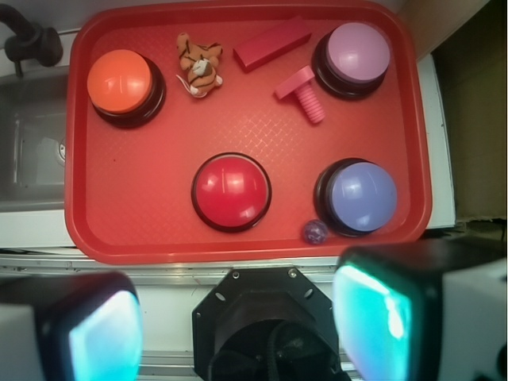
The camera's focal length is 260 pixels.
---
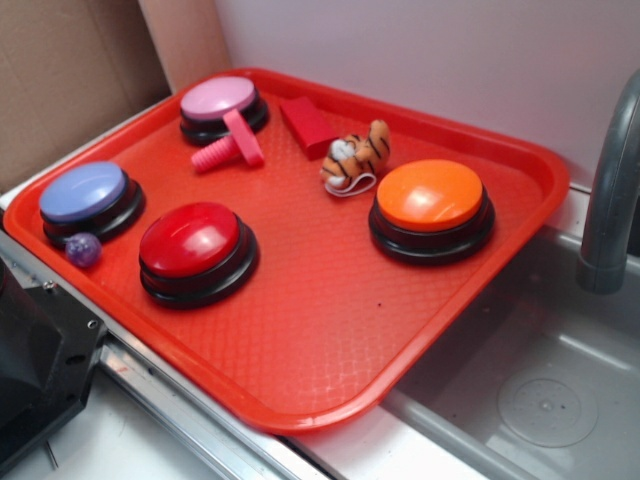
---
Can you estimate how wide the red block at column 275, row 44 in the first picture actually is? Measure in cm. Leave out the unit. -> 3.3
